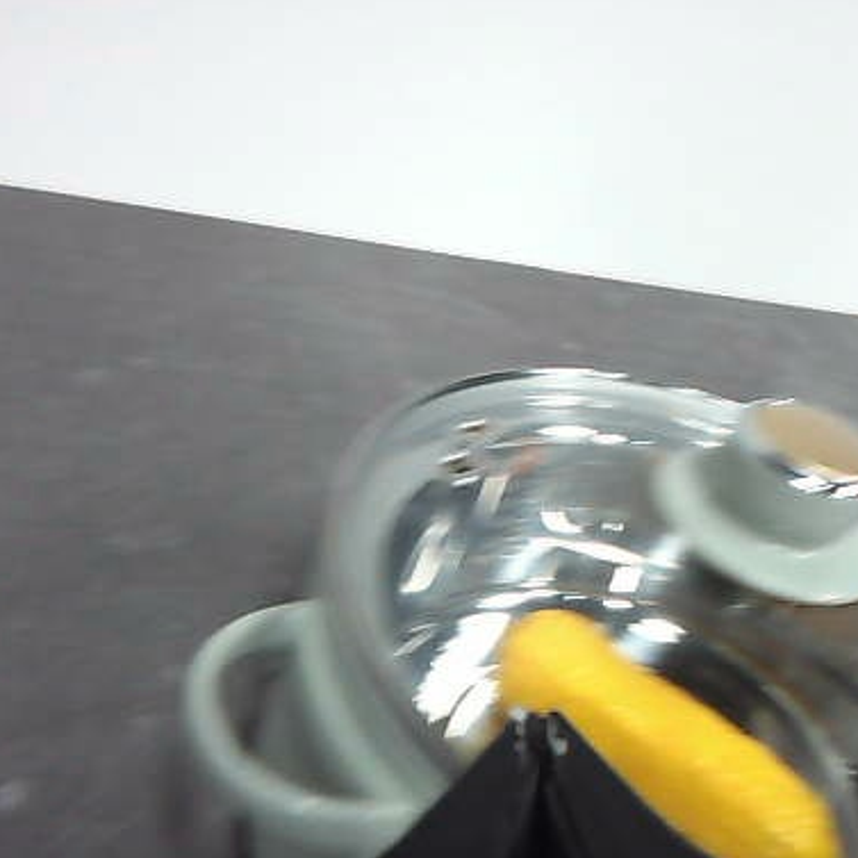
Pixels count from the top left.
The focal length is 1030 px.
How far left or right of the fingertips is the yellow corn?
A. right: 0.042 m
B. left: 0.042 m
A

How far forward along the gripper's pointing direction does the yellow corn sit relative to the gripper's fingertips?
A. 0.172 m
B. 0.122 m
A

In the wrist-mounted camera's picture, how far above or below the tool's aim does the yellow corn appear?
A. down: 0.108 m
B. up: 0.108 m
A

